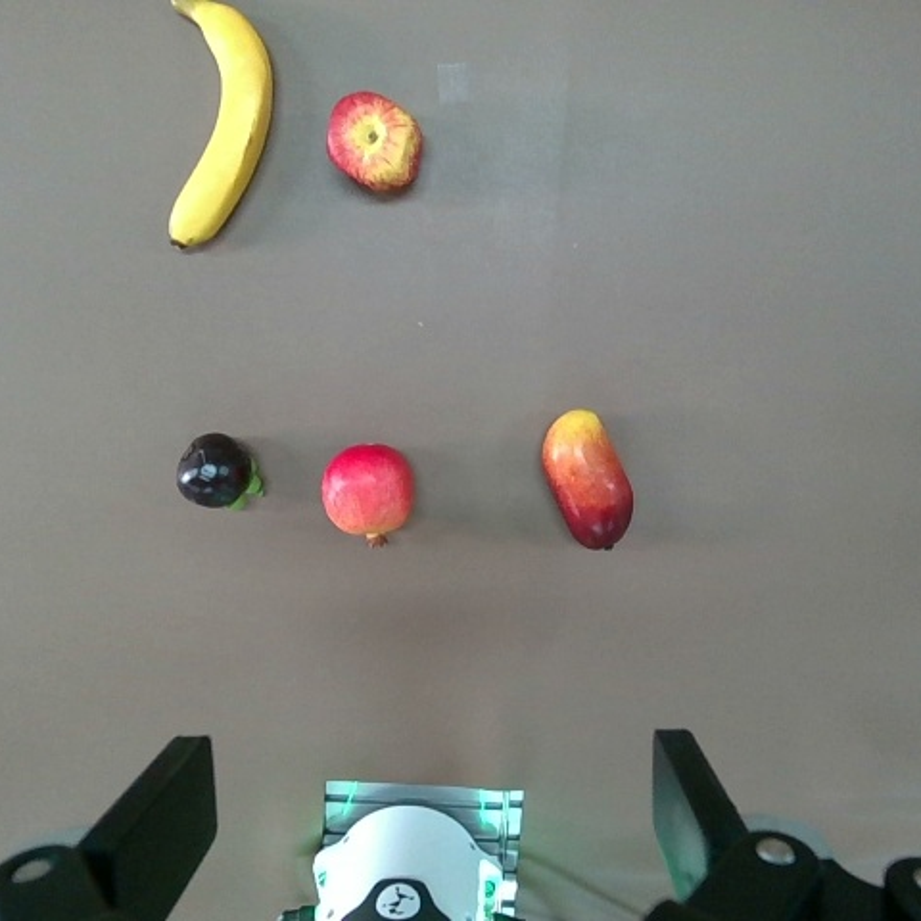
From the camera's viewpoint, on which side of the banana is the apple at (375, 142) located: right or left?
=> right
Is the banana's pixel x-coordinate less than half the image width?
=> yes
